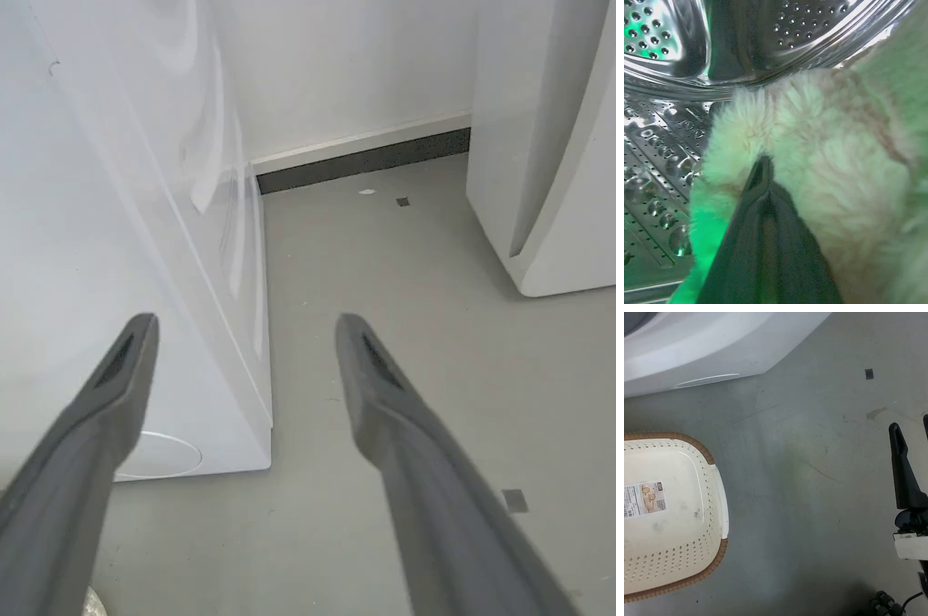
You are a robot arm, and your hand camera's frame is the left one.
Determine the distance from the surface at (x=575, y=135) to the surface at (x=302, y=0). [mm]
approx. 394 mm
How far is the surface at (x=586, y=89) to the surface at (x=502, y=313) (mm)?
approx. 255 mm
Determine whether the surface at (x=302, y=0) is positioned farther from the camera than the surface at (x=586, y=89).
yes
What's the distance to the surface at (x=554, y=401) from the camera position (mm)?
approx. 492 mm
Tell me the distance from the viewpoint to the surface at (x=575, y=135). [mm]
approx. 402 mm
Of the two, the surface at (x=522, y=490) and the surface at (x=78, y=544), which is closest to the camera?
the surface at (x=78, y=544)
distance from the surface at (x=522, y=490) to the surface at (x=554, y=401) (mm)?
approx. 103 mm
